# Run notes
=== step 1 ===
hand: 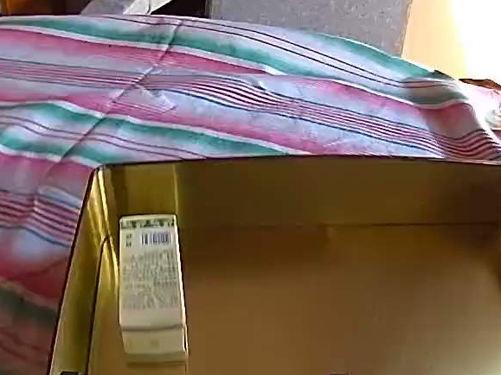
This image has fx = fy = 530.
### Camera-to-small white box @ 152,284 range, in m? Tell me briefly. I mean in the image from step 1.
Maybe 0.252 meters.

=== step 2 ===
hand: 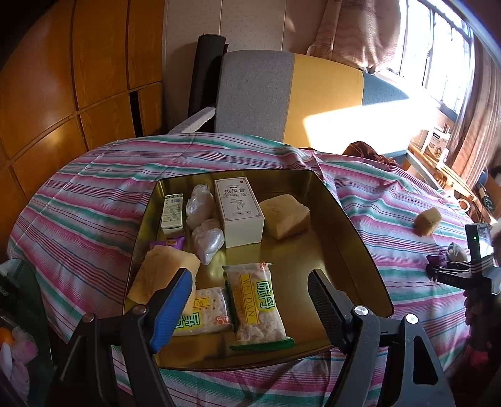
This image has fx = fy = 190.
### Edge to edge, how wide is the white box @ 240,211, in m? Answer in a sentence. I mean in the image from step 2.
I'd put it at 0.051 meters.

